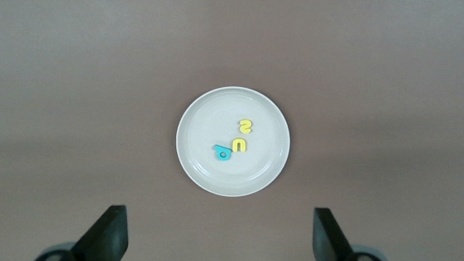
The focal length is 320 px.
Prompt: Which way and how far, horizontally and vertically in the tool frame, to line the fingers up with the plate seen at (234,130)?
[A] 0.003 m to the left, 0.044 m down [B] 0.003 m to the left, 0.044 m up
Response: A

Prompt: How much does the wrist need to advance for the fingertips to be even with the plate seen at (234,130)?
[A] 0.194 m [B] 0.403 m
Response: B

